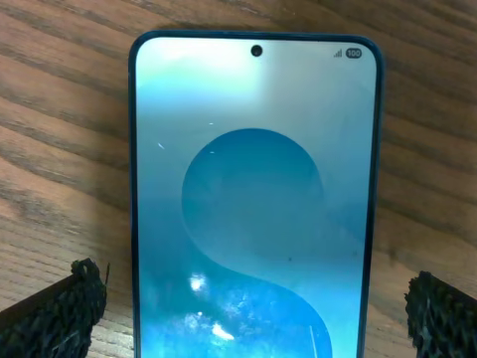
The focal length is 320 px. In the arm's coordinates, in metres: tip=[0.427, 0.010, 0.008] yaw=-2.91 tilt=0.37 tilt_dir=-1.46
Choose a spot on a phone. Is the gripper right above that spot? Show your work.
Phone: pixel (256, 103)
Going straight down, the gripper lands at: (254, 285)
Error right in the image ≈ 0.000 m
Error up in the image ≈ 0.056 m
Image right, in the arm's axes = (cos(yaw), sin(yaw)) = (cos(-2.91), sin(-2.91)) = (-0.973, -0.230)
Image up, in the arm's axes = (-sin(yaw), cos(yaw)) = (0.230, -0.973)
Move = error right * image right + error up * image up = 0.000 * (-0.973, -0.230) + 0.056 * (0.230, -0.973) = (0.013, -0.054) m
Target = tip + move = (0.427, 0.010) + (0.013, -0.054) = (0.440, -0.044) m
Distance to move = sqrt(0.013^2 + (-0.054)^2) = 0.056 m
Lined up (within 0.02 m)? 0.056 >= 0.02, so no
